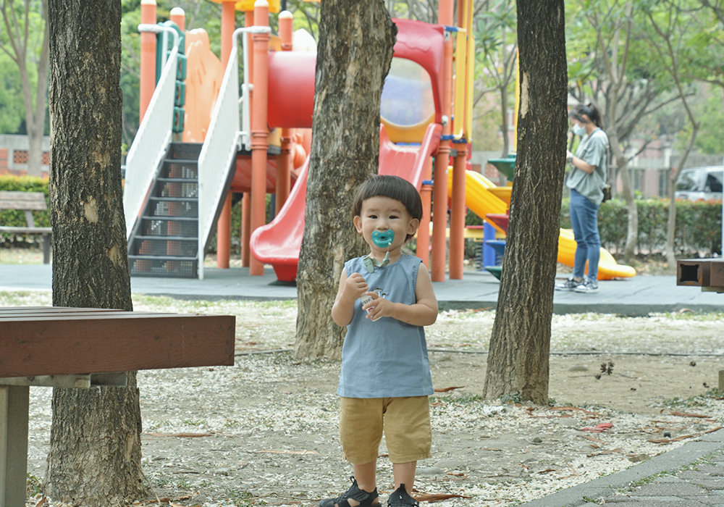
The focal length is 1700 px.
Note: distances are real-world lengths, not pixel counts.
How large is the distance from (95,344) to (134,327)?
0.14 m

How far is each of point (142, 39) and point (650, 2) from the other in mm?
8197

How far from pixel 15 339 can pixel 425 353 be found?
2225mm

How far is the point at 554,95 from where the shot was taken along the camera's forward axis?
8633mm

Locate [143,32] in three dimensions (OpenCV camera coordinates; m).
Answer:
(-3.08, -3.12, 24.09)

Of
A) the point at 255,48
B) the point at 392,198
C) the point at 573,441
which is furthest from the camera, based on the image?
the point at 255,48

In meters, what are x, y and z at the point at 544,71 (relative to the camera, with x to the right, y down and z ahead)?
(0.93, -0.92, 8.64)

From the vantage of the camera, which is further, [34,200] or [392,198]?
[34,200]

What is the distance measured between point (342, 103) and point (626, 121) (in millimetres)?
37072

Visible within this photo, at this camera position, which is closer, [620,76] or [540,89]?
[540,89]

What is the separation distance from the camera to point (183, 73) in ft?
82.6

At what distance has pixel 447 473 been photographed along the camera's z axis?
6469mm

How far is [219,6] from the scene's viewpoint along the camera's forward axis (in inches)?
1747

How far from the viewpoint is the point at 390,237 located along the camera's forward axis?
5273 mm

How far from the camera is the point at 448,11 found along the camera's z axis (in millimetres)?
22422

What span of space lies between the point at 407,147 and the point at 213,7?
21.4 metres

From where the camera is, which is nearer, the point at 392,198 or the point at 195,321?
the point at 195,321

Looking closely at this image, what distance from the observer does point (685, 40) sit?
3556cm

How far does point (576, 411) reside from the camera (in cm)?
866

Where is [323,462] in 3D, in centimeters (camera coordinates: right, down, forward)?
(-15, 83, 681)

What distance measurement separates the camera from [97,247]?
5.64 m

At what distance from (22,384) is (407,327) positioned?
1.57m

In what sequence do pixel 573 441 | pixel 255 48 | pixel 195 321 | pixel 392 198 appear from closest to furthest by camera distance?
pixel 195 321 → pixel 392 198 → pixel 573 441 → pixel 255 48
